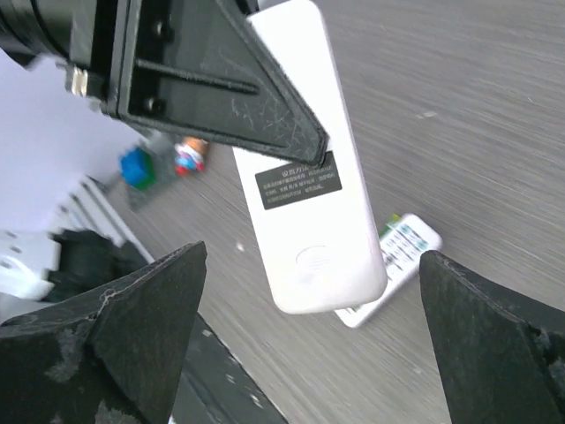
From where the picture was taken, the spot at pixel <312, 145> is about 15.2 centimetres away.
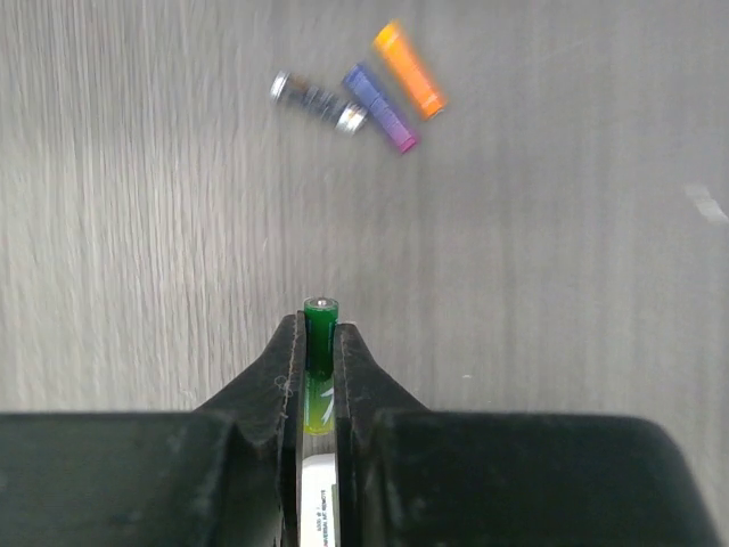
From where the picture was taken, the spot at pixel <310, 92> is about 22.1 centimetres away.
